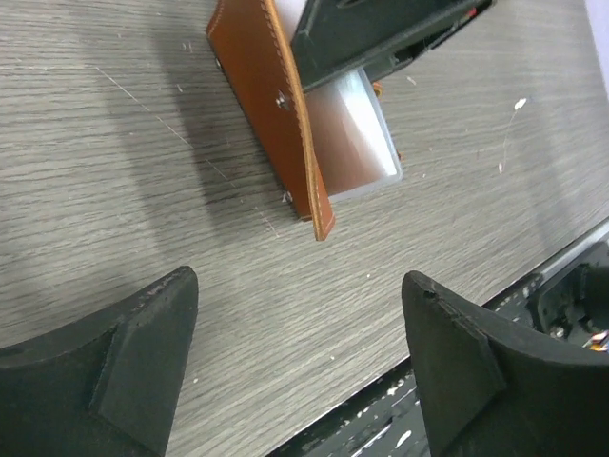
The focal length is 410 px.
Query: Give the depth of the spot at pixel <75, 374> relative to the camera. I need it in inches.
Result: 2.8 inches
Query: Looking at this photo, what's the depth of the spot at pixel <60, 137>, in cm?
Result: 15.7 centimetres
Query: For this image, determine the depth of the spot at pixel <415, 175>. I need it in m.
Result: 0.285 metres
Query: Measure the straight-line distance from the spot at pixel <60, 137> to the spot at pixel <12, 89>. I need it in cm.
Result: 2.2 centimetres
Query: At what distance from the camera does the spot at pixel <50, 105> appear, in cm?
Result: 15.6 centimetres
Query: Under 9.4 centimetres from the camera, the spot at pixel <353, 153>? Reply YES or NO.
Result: NO
